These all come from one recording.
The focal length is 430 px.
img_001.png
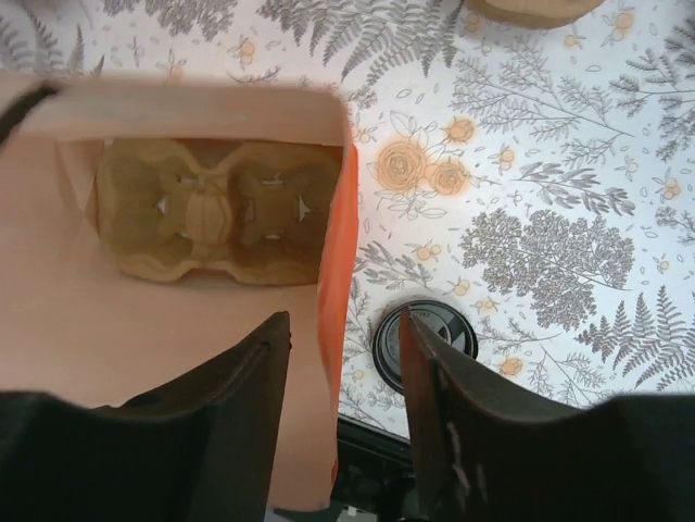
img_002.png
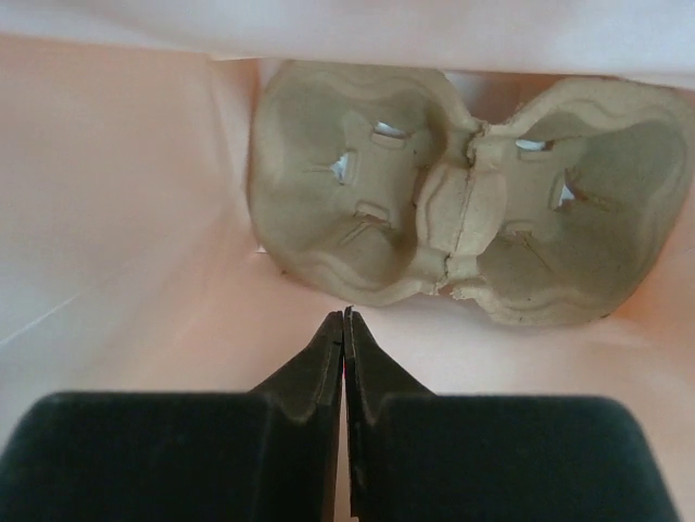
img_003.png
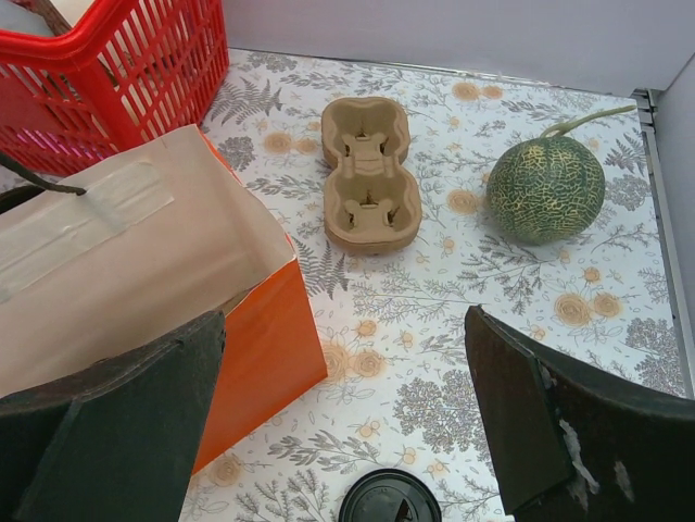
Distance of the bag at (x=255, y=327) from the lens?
Roughly 22.9 cm from the viewpoint.
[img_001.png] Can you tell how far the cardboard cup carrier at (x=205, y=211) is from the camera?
Around 29.5 cm.
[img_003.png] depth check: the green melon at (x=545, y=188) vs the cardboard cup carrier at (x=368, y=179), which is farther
I'd go with the cardboard cup carrier.
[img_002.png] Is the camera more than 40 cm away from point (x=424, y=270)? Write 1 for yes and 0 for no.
0
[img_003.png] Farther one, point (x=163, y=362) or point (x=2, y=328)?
That's point (x=2, y=328).
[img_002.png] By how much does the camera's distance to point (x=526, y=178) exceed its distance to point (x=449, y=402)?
I'd say 16.0 cm.
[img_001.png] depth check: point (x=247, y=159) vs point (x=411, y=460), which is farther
It's point (x=411, y=460).
